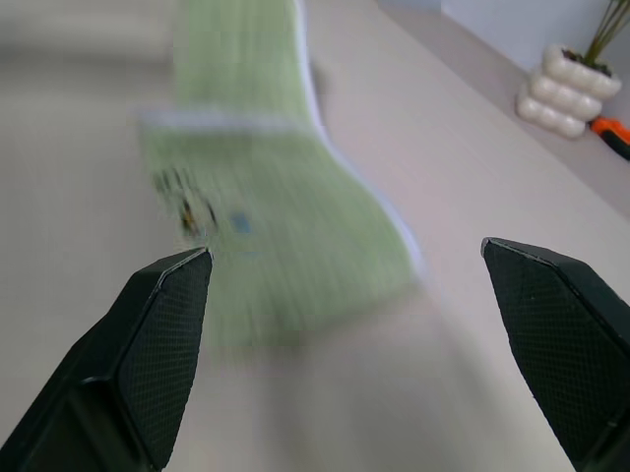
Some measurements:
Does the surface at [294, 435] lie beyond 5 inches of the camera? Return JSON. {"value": true}
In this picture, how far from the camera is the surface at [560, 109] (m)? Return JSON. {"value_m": 0.477}
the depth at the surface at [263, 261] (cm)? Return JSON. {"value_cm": 20.8}
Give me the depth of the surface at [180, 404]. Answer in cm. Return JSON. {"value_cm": 7.8}
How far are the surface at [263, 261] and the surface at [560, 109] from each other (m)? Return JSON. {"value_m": 0.461}
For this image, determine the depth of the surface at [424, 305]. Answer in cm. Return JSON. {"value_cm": 21.0}
